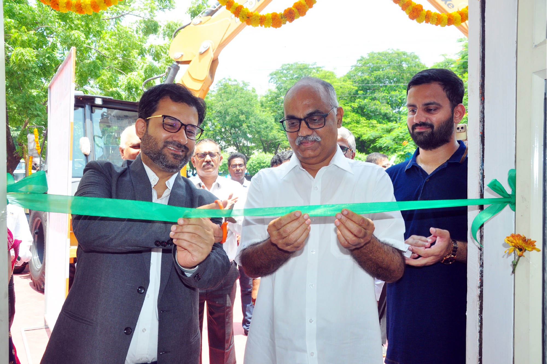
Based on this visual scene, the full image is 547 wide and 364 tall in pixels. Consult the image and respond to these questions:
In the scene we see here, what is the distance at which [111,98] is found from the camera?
7.62 m

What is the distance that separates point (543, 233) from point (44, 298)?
26.2 feet

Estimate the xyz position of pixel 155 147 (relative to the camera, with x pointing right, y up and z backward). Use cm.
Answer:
(-65, 19, -216)

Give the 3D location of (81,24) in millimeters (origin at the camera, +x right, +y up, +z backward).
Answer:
(-6623, 5438, -13609)

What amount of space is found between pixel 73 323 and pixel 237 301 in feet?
18.4

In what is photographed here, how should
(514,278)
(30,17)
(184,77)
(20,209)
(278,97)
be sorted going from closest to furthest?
(514,278) → (20,209) → (184,77) → (30,17) → (278,97)

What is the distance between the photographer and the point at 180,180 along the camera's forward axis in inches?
88.0

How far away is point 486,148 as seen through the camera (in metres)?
1.58

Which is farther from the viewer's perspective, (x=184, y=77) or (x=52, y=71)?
(x=52, y=71)

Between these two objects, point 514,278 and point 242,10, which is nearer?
point 514,278

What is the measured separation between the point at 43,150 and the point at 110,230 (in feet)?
32.6

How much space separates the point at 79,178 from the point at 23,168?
3197 centimetres

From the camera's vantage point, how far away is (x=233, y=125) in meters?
43.1

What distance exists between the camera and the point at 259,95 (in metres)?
46.8

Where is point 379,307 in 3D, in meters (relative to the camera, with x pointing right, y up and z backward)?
(1.19, -1.41, -4.40)

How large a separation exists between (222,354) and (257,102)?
42992 mm

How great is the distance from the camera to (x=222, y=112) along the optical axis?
43125mm

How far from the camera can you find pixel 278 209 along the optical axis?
5.83 ft

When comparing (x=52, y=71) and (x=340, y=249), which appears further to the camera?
(x=52, y=71)

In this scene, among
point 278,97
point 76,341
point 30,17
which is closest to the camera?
point 76,341

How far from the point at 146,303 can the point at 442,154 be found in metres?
1.98

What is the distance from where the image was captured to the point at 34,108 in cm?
1154

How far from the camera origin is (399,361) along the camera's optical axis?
2.26m
